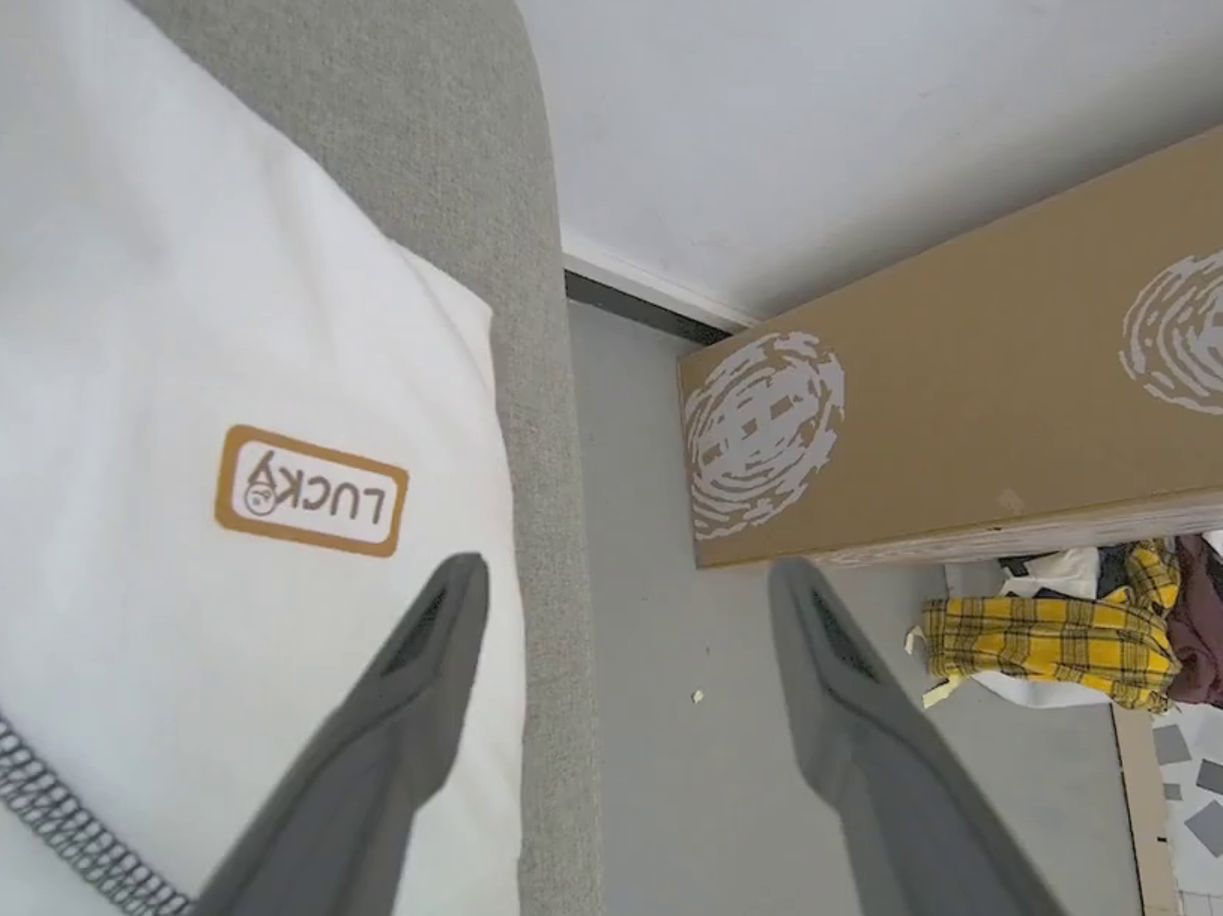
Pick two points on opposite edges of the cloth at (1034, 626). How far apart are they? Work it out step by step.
True span ≈ 31.3 cm
Edges: (923, 626), (1165, 626)
Span in the image = 1165 - 923 = 242 px
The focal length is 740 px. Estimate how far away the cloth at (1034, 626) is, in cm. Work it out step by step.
Distance from the camera = focal length · true span / span in the image = 740 · 31.3 / 242 = 95.7 cm
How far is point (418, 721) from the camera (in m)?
0.083
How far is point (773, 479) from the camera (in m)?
0.735
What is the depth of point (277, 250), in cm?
16.2
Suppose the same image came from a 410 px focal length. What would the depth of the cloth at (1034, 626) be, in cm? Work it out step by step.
Distance from the camera = focal length · true span / span in the image = 410 · 31.3 / 242 = 53.0 cm
